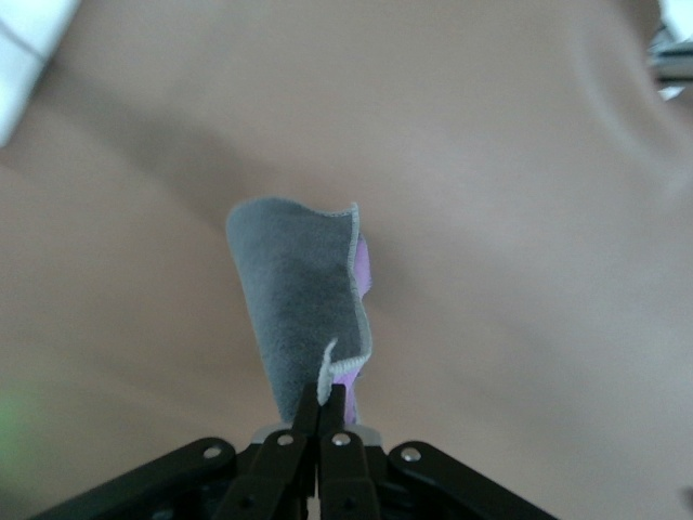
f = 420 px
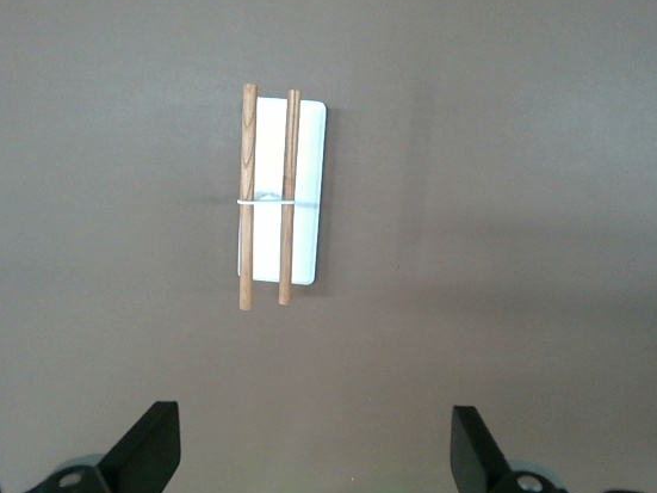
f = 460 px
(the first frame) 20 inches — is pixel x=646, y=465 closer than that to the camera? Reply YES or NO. NO
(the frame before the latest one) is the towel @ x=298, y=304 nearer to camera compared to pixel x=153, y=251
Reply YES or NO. YES
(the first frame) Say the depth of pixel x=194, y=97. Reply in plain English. Pixel x=194, y=97 sits about 17.7 inches away.
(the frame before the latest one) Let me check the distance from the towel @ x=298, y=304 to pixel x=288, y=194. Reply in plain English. It comes to 13.7 inches.
